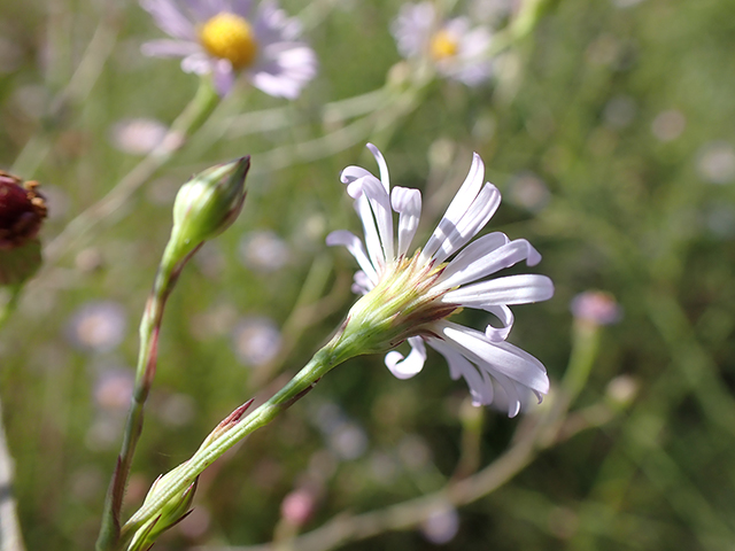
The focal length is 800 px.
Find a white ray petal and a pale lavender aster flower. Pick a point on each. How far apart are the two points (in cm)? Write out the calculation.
White ray petal: pixel (502, 292), depth ≈ 4.8 cm
Pale lavender aster flower: pixel (440, 284), depth ≈ 5.0 cm
Gap in the image plane ≈ 0.4 cm
Depth gap = 5.0 − 4.8 = 0.2 cm
Straight-line distance = √(gap in the image plane² + depth gap²) = √(0.4² + 0.2²) = 0.4 cm
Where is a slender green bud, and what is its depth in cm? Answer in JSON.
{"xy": [208, 206], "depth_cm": 4.7}
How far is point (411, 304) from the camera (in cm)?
4.9
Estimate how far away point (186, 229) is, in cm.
4.7
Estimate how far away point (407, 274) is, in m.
0.050
